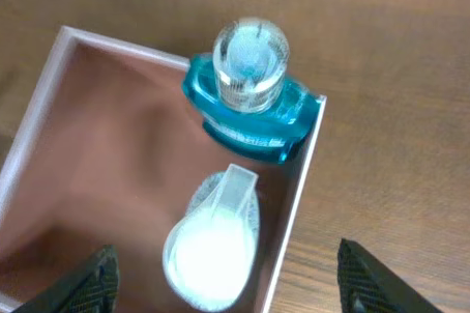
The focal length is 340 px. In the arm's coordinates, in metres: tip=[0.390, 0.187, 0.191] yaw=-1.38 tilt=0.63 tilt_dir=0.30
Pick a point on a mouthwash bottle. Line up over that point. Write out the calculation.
Mouthwash bottle: at (258, 108)
Where the gripper would land: (228, 237)
Gap right in the picture ≈ 0.016 m
Gap up in the picture ≈ 0.061 m
Picture right, in the arm's axes = (cos(yaw), sin(yaw)) = (cos(-1.38), sin(-1.38)) = (0.190, -0.982)
Picture up, in the arm's axes = (-sin(yaw), cos(yaw)) = (0.982, 0.190)
Move = gap right · picture right + gap up · picture up = 0.016 · (0.190, -0.982) + 0.061 · (0.982, 0.190) = (0.063, -0.004) m
New position = tip + move = (0.390, 0.187) + (0.063, -0.004) = (0.453, 0.183) m
Distance to move = √(0.063² + (-0.004)²) = 0.063 m
Lined up before the move (within 0.02 m)? 0.063 ≥ 0.02, so no
